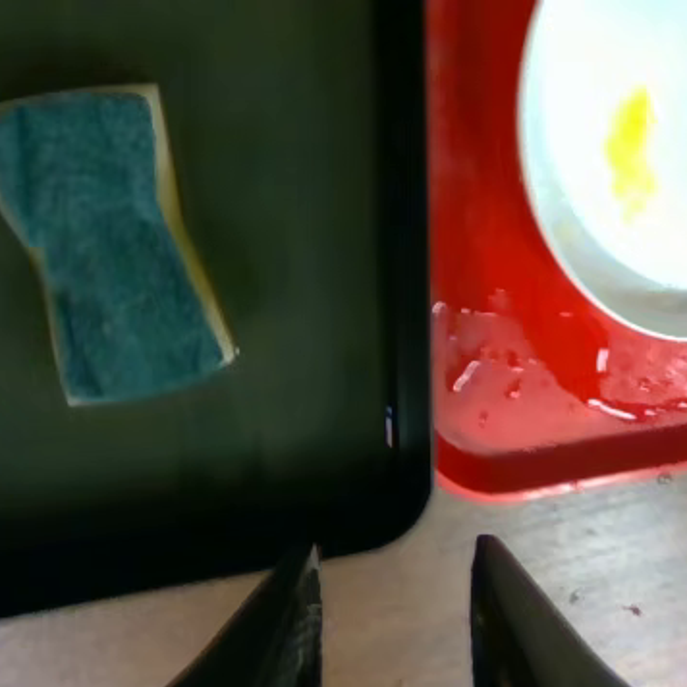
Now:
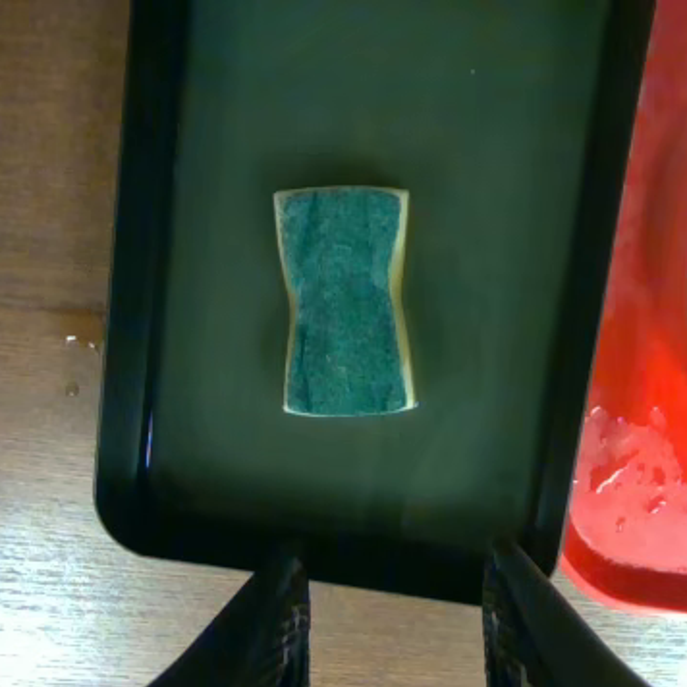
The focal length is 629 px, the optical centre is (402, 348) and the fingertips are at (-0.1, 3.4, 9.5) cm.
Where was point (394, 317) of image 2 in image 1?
[181, 255]
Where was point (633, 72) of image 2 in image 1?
out of view
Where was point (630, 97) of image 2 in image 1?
out of view
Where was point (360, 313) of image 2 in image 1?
[134, 261]
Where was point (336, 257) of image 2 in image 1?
[79, 195]
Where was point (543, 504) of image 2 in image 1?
[404, 423]
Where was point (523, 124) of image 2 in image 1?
out of view
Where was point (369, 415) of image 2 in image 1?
[181, 383]
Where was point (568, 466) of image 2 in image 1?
[424, 377]
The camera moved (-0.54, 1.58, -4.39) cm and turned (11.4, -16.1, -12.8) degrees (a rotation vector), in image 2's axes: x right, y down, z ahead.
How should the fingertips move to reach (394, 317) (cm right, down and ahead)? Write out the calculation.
Same point in image 1: (181, 255)
Lens distortion: small
Corrected for the turn = (181, 255) rotated by (-11.4, 16.1, 12.8) degrees = (378, 358)
Shift in y = 358 - 317 = 41 px
Pixels from centre = 358 - 348 = 10 px
Depth = (focal length * move down - pixels from centre * move ahead) / shift = (629 * 1.58 - 10 * (-4.39)) / 41 = (993.82 - (-43.9)) / 41 = 1037.72 / 41 = 25.3 cm
Right of the camera = (x - centre x) * depth / focal length = (394 - 402) * 25.3 / 629 = -0.3 cm
Down from the camera = (y - centre y) * depth / focal length = (317 - 348) * 25.3 / 629 = -1.2 cm
From the fingertips = (right, down, depth) - fingertips = (-0.3, -1.2, 25.3) - (-0.1, 3.4, 9.5) = (-0.2, -4.6, 15.8) cm
Between the fingers? no
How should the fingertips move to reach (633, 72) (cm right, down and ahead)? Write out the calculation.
Same point in image 1: out of view, so can't triangulate
Depth: about 22.8 cm
Right of the camera: about 8.5 cm
Down from the camera: about -10.1 cm
From the fingertips = (right, down, depth) - fingertips = (8.5, -10.1, 22.8) - (-0.1, 3.4, 9.5) = (8.6, -13.5, 13.3) cm
Between the fingers? no
